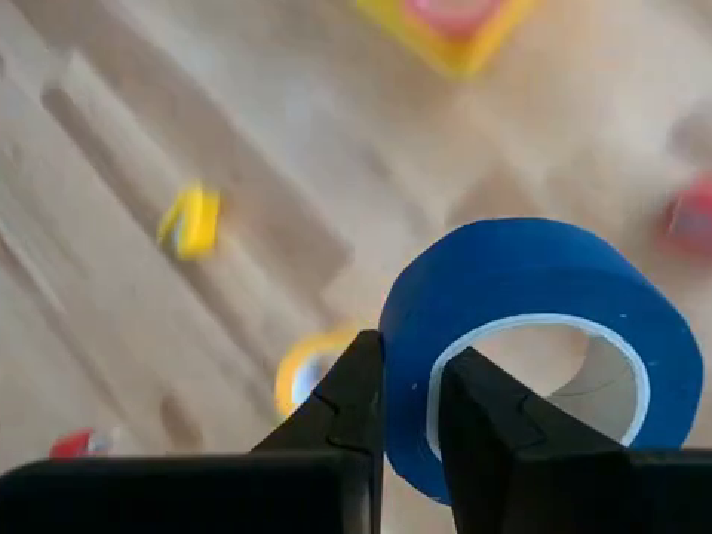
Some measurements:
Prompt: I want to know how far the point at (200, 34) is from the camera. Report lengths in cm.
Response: 27.8 centimetres

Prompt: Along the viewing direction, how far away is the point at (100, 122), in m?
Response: 0.303 metres

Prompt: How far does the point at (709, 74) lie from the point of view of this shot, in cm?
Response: 19.7 centimetres

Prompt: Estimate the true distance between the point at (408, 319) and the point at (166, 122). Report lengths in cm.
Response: 25.4 centimetres

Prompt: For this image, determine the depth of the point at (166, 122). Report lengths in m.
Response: 0.287 metres

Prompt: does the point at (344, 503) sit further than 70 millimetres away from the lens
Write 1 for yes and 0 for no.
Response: 0

